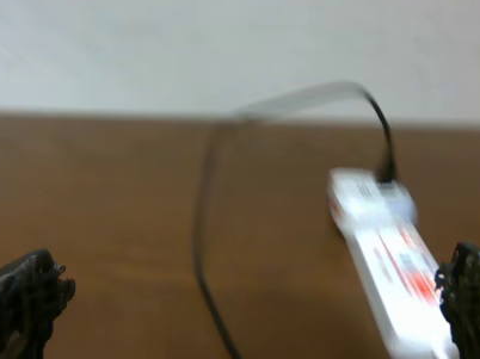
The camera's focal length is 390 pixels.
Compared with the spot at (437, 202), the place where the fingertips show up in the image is lower.
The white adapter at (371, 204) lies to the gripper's right.
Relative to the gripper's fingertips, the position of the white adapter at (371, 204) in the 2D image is higher.
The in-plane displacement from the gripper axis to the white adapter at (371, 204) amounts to 111 mm right and 121 mm down.
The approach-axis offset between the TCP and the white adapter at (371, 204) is 218 mm.
